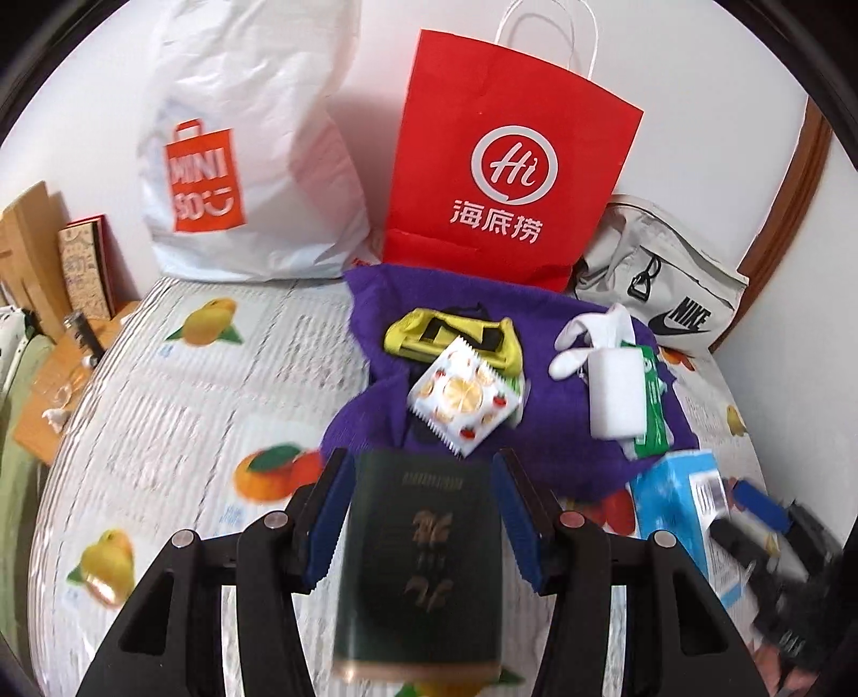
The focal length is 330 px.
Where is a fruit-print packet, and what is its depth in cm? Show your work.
Position in the image: (464, 400)
Edge pixels: (429, 368), (494, 430)
Apparent size = √((494 − 429)² + (430 − 368)²) = 90 px
Real size ≈ 6.5 cm
Distance from the camera = focal length × real size ÷ apparent size = 330 × 6.5 ÷ 90 = 23.8 cm
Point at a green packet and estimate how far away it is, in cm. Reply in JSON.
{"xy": [652, 408], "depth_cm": 28.2}
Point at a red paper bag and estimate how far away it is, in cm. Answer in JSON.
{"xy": [510, 161], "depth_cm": 25.9}
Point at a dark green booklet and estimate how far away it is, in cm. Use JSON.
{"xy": [424, 563], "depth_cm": 13.4}
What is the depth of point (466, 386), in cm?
23.2
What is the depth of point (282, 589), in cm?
5.6
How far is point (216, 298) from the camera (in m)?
0.28
